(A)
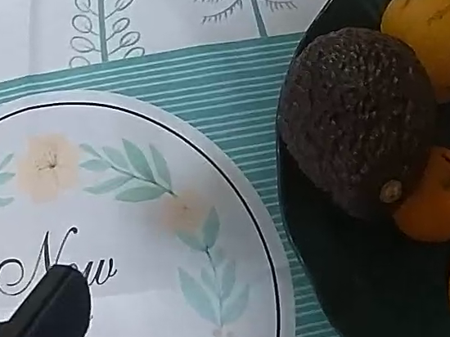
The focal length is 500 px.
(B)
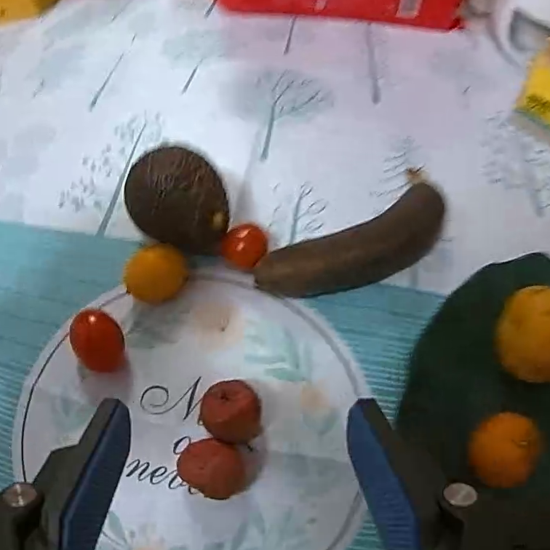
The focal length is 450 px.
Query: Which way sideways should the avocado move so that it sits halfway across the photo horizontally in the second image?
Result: right
